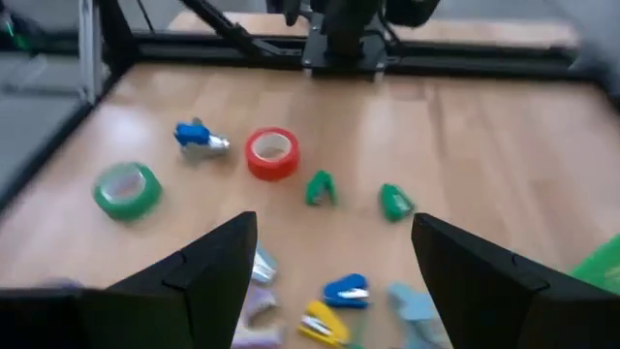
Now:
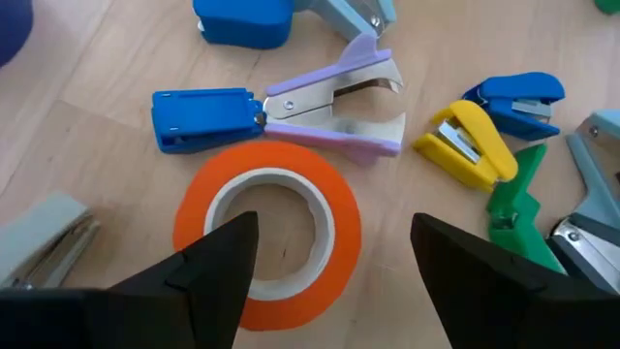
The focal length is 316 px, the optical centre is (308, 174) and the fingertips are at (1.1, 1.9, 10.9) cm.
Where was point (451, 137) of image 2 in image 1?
[312, 324]
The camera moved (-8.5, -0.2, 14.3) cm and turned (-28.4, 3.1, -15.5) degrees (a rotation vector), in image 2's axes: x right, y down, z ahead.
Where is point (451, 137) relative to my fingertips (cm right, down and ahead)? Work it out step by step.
Same point in image 1: (312, 324)
Lens distortion: small
Without the rotation = (312, 324) rotated by (28.4, -3.1, 15.5) degrees = (279, 153)
Parallax in x = 279 - 451 = -172 px
Pixels from centre = 279 - 308 = -29 px
Depth = (focal length × move right - pixels from centre × move ahead) / parallax = (316 × (-8.5) - (-29) × 14.3) / (-172) = (-2686 - (-414.7)) / (-172) = -2271.3 / (-172) = 13.2 cm
Right of the camera = (x - centre x) × depth / focal length = (451 - 308) × 13.2 / 316 = 6.0 cm
Down from the camera = (y - centre y) × depth / focal length = (137 - 174) × 13.2 / 316 = -1.5 cm
Offset = (right, down, depth) - fingertips = (6.0, -1.5, 13.2) - (1.1, 1.9, 10.9) = (4.9, -3.4, 2.3) cm
Between the fingers? no
